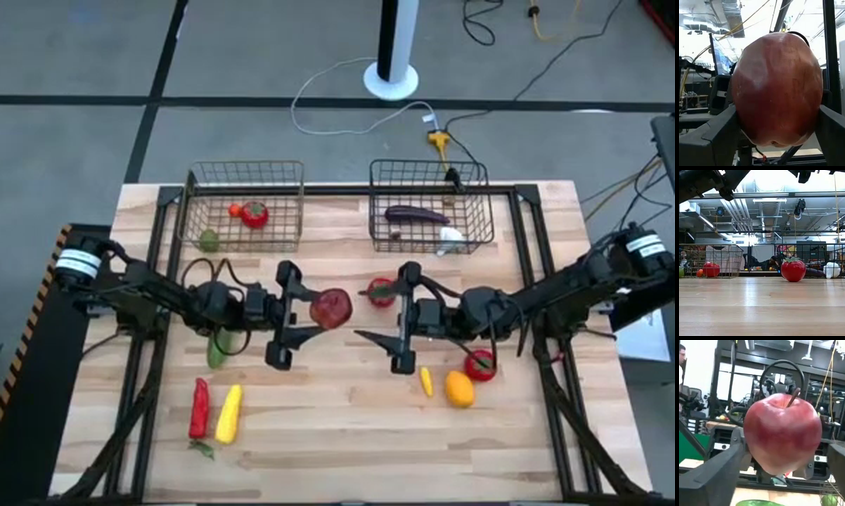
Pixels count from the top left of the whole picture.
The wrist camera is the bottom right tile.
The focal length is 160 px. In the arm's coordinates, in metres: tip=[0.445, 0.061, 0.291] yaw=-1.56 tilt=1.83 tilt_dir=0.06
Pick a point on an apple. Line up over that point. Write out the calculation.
Apple: pixel (783, 432)
Going straight down, the gripper lands at: (789, 452)
Error right in the image ≈ -0.006 m
Error up in the image ≈ 0.000 m
Image right, in the arm's axes = (cos(yaw), sin(yaw)) = (cos(-1.56), sin(-1.56)) = (0.011, -1.000)
Image up, in the arm's axes = (-sin(yaw), cos(yaw)) = (1.000, 0.011)
Move = error right × image right + error up × image up = -0.006 × (0.011, -1.000) + 0.000 × (1.000, 0.011) = (0.000, 0.006) m
Goal = tip + move = (0.445, 0.061) + (0.000, 0.006) = (0.445, 0.067) m
Length of the move = √(0.000² + 0.006²) = 0.006 m
Lined up to begin with (within 0.02 m)? 0.006 < 0.02, so yes
